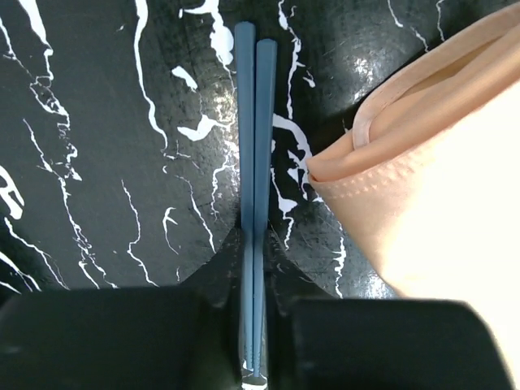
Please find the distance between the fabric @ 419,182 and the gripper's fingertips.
I estimate 7.7 centimeters.
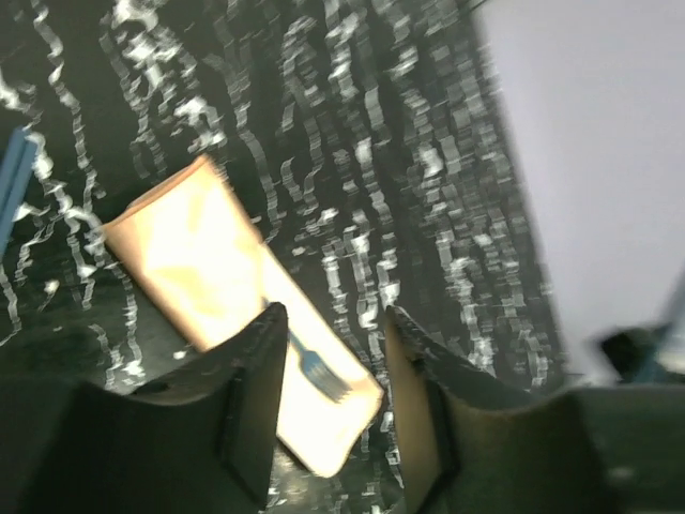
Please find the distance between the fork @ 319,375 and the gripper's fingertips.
I estimate 21.5 centimeters.
